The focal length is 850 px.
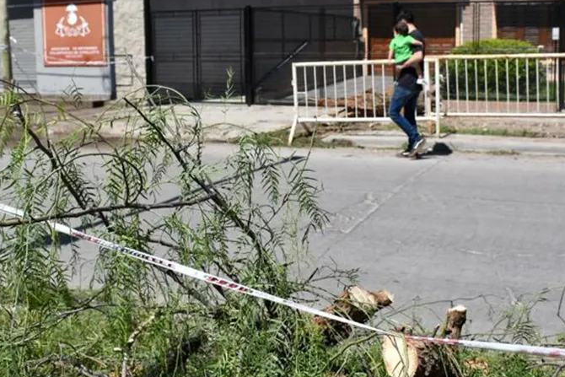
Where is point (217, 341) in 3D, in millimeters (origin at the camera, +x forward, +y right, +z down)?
(2959, -222, 524)

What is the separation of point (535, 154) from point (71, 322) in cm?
956

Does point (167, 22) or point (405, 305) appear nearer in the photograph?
point (405, 305)

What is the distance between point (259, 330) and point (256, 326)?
0.07 ft

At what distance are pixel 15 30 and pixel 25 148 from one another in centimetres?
2182

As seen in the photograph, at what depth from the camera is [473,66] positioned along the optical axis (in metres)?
14.6

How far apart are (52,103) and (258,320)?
3.84ft

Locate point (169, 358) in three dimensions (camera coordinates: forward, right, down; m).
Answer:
(3.18, -0.42, 0.63)

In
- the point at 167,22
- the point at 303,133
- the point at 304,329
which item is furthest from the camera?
the point at 167,22

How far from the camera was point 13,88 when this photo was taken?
3.14 metres

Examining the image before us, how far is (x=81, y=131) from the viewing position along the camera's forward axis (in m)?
3.17

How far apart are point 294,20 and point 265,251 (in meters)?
23.6

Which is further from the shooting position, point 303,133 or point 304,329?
point 303,133

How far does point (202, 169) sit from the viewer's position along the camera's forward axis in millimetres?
3055

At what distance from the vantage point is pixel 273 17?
81.3 feet

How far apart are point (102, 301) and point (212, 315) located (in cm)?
46

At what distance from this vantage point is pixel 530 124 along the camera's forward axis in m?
13.5

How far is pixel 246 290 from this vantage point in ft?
9.44

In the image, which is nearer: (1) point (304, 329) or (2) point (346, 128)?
(1) point (304, 329)

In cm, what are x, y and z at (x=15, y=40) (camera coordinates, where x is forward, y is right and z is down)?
(2301, -724, -403)

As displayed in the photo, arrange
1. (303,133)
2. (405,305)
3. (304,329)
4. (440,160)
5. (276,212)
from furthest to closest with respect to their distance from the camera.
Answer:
(303,133) > (440,160) > (405,305) > (276,212) > (304,329)

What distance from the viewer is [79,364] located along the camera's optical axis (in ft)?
9.86

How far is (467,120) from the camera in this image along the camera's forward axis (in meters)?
14.1
